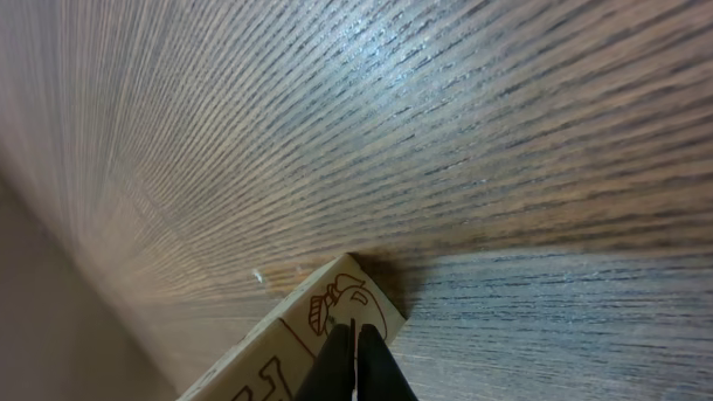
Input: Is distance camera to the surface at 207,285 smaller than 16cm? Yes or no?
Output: No
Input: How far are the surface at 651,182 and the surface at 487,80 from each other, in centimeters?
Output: 3.1
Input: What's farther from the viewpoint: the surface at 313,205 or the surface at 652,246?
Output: surface at 313,205
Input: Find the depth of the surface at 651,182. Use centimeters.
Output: 6.1
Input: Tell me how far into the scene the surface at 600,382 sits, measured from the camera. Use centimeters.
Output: 8.7
